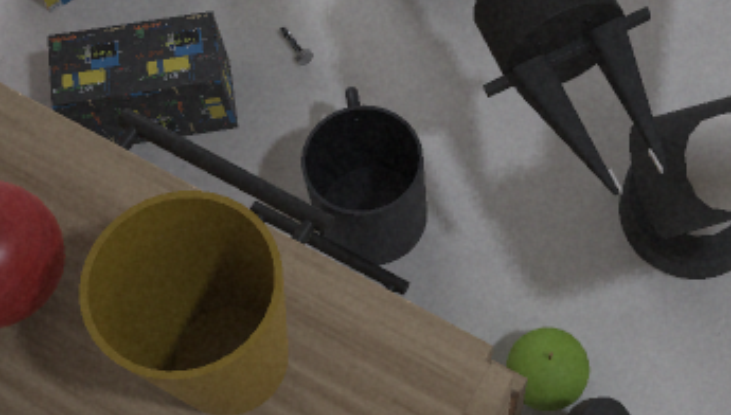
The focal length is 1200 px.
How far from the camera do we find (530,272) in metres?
0.940

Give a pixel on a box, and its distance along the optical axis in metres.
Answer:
(145, 75), 0.946 metres

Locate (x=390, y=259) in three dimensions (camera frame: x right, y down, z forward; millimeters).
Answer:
(21, 41, 947)

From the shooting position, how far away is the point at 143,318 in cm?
50.8

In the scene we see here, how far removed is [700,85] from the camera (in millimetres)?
996

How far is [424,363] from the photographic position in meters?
0.537

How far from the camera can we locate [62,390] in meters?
0.546

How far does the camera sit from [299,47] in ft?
3.372

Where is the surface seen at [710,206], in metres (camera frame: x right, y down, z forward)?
(0.244, -0.001, 0.826)

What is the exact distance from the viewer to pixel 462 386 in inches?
20.92

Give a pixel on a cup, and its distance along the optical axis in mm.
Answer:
(191, 299), 536 mm

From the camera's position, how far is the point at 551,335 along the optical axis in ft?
2.831
